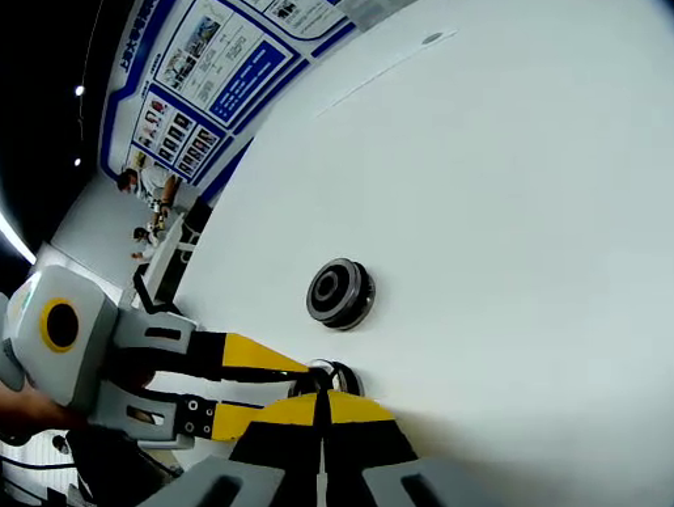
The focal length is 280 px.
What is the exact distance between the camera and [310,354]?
0.177 meters

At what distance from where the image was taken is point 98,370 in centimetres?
10.7

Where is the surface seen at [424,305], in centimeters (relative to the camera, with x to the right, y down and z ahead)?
(4.6, 2.7, 13.7)

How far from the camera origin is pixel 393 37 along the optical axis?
1.535 ft

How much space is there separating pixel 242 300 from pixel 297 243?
0.096 metres

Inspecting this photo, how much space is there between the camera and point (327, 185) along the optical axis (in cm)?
28.8

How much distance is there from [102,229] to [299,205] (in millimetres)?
4542

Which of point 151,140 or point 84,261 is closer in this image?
point 151,140

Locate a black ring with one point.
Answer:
[339, 294]

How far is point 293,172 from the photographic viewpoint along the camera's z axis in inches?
15.44

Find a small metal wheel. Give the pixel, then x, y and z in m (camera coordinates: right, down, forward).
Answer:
(338,379), at (0.001, 0.063, 0.129)

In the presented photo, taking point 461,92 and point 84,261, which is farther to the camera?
point 84,261

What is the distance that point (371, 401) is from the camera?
0.095 m

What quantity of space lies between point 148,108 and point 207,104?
0.822m

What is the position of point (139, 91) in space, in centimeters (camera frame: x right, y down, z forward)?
(-208.4, -178.5, 203.1)

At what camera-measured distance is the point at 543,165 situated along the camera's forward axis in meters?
0.119

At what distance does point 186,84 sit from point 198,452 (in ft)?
9.504

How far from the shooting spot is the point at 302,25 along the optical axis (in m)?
1.556
